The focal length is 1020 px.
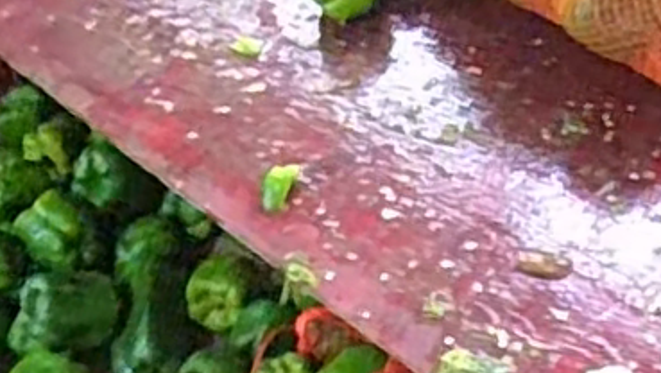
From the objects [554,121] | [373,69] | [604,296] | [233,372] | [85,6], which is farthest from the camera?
[233,372]

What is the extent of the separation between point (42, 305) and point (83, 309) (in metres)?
0.036

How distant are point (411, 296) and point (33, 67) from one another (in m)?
0.388

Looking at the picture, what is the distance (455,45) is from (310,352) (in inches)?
13.03

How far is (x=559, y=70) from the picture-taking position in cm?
73.5

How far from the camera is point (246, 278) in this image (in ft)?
3.229

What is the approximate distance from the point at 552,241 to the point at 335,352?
363 mm

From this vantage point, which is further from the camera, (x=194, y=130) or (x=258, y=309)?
(x=258, y=309)

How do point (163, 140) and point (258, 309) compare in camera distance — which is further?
point (258, 309)

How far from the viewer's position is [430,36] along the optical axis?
0.794 m

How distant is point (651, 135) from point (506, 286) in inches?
6.45

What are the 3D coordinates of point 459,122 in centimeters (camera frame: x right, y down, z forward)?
(9.1, -4.5, 71.2)

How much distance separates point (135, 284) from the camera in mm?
1005

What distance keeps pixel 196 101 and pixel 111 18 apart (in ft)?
0.456

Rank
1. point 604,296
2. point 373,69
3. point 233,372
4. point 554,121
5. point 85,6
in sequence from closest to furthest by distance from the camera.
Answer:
point 604,296, point 554,121, point 373,69, point 85,6, point 233,372

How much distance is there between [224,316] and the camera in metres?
0.995

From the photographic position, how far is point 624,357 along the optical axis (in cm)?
55.7

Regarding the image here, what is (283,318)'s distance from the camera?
37.77 inches

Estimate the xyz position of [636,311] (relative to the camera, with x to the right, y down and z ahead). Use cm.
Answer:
(17.7, 7.2, 57.9)

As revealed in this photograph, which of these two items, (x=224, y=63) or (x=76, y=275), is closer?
(x=224, y=63)

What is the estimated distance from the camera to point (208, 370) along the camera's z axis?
949 millimetres

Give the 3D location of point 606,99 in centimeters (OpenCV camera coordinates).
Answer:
(19.5, -6.2, 71.1)

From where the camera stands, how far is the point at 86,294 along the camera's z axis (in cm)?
94.8
